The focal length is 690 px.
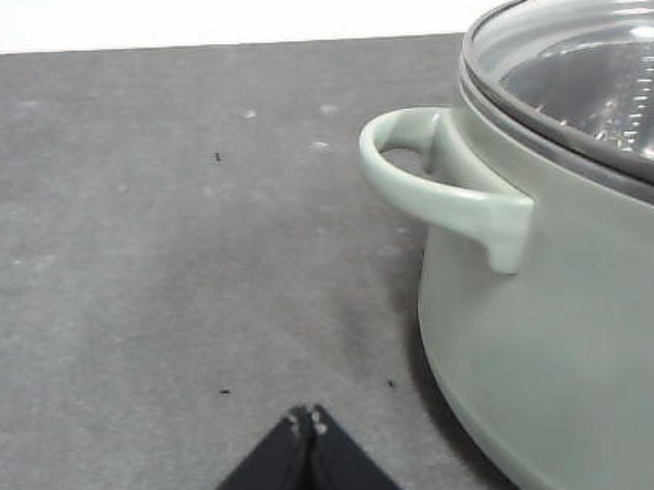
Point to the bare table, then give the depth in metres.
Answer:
(81, 258), 0.382 metres

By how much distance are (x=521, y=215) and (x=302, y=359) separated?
0.149 m

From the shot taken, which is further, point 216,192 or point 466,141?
point 216,192

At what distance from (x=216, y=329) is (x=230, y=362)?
0.97 inches

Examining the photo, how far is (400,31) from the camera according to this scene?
76.0 centimetres

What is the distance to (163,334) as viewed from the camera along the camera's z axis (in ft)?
1.066

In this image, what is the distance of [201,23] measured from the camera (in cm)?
72.0

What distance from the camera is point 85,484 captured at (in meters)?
0.250

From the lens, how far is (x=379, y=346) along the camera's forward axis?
318 millimetres

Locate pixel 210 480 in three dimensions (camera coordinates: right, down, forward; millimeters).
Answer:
(-43, 87, 252)

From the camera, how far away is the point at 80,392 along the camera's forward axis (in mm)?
291

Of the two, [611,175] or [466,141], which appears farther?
[466,141]

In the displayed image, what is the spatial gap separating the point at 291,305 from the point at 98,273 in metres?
0.108

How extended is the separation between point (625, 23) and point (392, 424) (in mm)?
199

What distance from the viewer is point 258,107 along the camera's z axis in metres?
0.576

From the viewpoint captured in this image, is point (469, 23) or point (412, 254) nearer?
point (412, 254)

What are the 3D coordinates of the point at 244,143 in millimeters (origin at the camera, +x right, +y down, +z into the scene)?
(-61, -75, 515)

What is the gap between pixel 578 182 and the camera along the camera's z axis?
17.6cm
